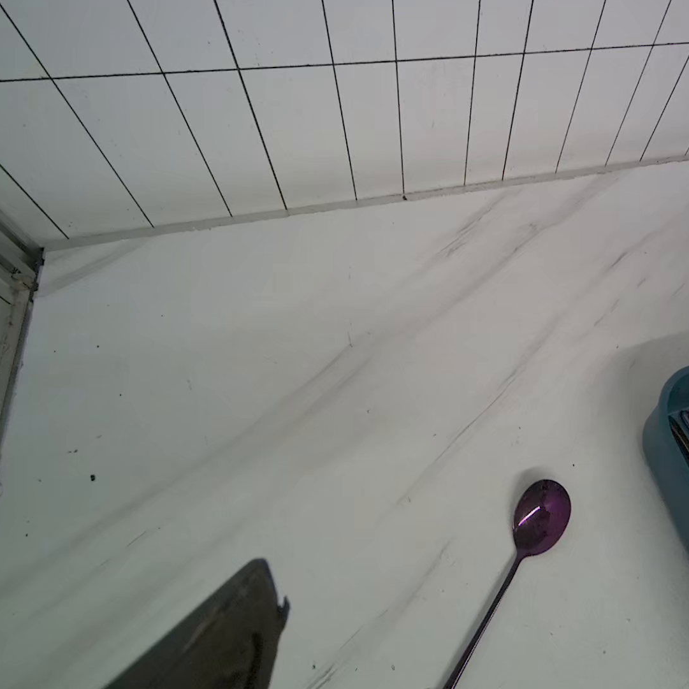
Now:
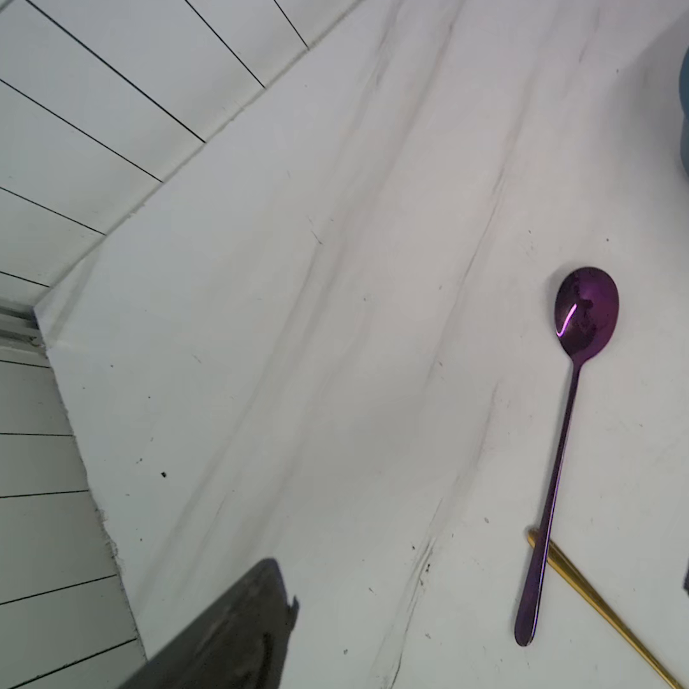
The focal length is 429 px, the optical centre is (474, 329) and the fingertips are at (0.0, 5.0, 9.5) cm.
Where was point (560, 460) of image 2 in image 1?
[478, 637]
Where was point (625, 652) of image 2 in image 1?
out of view
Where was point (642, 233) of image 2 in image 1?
[599, 473]
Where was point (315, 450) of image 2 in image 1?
[262, 525]
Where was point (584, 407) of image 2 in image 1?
[512, 596]
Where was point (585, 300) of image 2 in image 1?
[546, 509]
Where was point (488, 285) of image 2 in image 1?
[473, 453]
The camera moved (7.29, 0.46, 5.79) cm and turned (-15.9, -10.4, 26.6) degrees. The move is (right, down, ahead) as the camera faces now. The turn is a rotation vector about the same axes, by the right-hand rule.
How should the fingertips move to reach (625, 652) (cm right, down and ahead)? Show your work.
Match in image 1: out of view, so can't triangulate
Depth ~ 23.3 cm
Right of the camera ~ 8.1 cm
Down from the camera ~ 16.5 cm
Offset = (right, down, depth) - fingertips = (8.1, 16.5, 23.3) - (0.0, 5.0, 9.5) = (8.1, 11.5, 13.8) cm
Between the fingers? no
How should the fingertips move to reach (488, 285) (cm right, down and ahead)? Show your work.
Match in image 1: (473, 453)
Lens distortion: small
Corrected for the turn = (473, 453) rotated by (15.9, 10.4, -26.6) degrees = (576, 306)
Disparity in x = 576 - 488 = 88 px
Pixels from centre = 576 - 474 = 102 px
Depth = (focal length * move right - pixels from centre * move ahead) / disparity = (429 * 7.29 - 102 * 5.79) / 88 = (3127.41 - 590.58) / 88 = 2536.83 / 88 = 28.8 cm
Right of the camera ~ 0.9 cm
Down from the camera ~ -2.8 cm
Offset = (right, down, depth) - fingertips = (0.9, -2.8, 28.8) - (0.0, 5.0, 9.5) = (0.9, -7.8, 19.3) cm
Between the fingers? no
